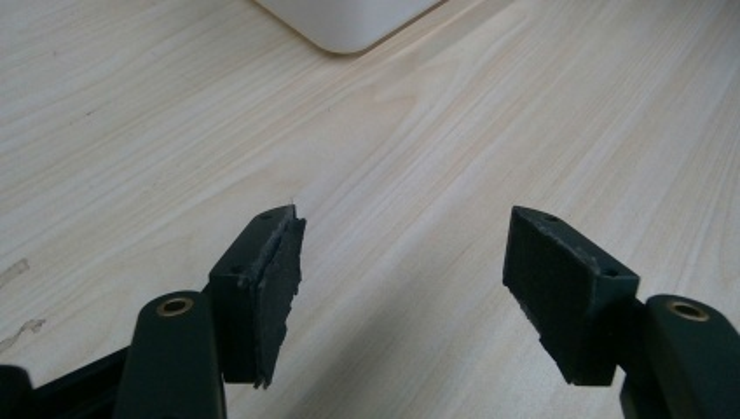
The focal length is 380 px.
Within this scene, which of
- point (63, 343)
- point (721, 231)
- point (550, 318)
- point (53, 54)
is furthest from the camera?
point (53, 54)

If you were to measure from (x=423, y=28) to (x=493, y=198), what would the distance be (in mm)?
124

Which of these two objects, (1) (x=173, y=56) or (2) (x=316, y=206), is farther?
(1) (x=173, y=56)

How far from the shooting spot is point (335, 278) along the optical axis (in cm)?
15.8

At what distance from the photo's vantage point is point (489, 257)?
0.17m

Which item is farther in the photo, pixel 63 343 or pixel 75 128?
pixel 75 128

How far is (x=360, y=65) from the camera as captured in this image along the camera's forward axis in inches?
8.58

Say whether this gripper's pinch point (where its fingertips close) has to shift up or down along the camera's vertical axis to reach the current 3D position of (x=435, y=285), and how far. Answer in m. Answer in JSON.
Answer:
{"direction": "down", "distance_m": 0.024}

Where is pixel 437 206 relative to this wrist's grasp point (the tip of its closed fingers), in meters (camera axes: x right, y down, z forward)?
(0.022, -0.009, 0.064)

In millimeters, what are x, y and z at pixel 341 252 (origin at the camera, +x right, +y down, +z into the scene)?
(-13, 18, 164)

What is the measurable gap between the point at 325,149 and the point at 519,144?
0.331ft

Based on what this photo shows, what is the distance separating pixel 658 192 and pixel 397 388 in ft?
0.53

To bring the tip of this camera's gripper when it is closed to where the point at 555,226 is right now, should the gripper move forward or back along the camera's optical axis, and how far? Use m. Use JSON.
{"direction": "back", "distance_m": 0.026}

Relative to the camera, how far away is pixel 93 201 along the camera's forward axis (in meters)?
0.17

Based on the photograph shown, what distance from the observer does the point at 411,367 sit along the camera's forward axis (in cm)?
14.3

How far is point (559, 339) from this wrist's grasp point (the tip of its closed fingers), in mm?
50

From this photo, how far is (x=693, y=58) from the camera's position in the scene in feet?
0.79

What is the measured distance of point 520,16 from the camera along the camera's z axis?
25.1 centimetres

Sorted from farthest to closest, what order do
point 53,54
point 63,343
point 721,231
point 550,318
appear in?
point 53,54 > point 721,231 > point 63,343 > point 550,318

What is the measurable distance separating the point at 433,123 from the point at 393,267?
0.278ft

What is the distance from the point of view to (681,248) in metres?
0.17

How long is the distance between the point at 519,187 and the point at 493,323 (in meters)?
0.07

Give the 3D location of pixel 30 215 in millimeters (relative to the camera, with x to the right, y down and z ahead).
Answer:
(-146, 2, 162)

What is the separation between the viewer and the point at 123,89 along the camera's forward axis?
198 millimetres

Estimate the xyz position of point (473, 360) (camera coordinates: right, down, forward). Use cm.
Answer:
(4.0, 5.8, 14.6)

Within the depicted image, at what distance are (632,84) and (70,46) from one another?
0.33 metres

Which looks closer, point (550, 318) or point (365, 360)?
point (550, 318)
